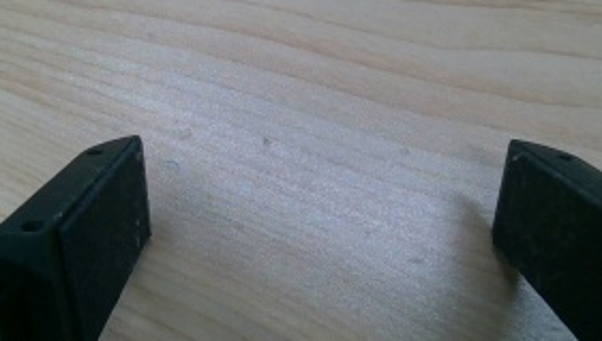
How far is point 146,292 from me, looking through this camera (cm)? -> 9.7 cm.
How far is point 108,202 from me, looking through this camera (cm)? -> 7.3 cm.
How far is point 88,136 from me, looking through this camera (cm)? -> 11.1 cm.
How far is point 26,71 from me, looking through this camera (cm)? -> 11.8 cm.
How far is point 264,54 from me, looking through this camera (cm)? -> 12.3 cm.
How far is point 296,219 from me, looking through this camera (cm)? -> 10.5 cm.
